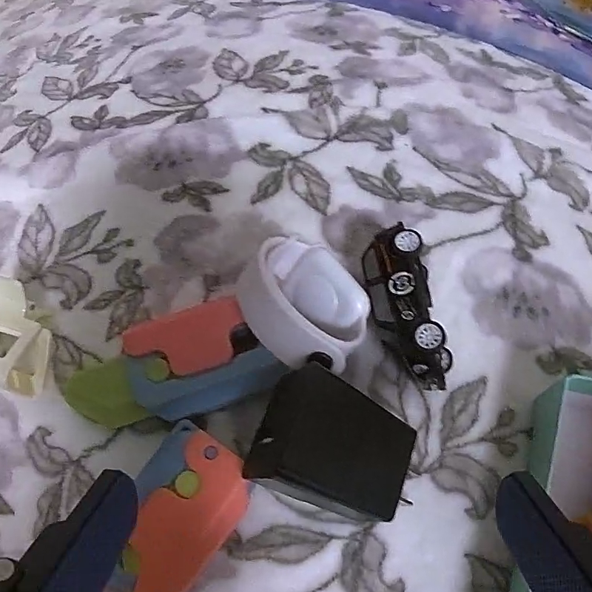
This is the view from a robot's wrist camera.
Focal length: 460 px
the floral cloth near 107,146 camera range = 23.3cm.
the black toy car near 395,272 physical width = 2.5cm.
the black toy car near 395,272 camera distance = 18.4cm.
